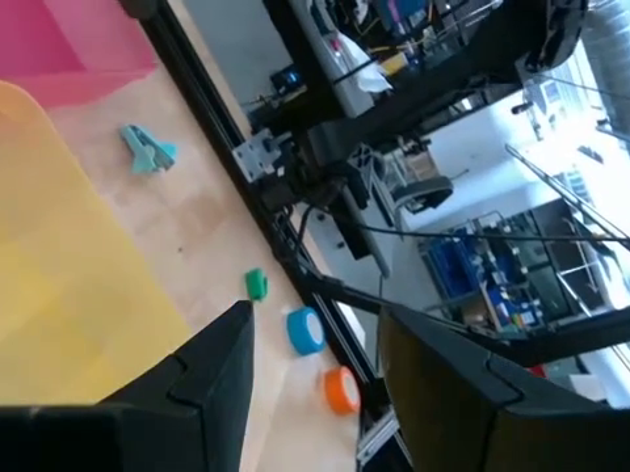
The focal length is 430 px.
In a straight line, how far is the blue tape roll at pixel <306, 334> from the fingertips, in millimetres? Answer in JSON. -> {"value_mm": 449}
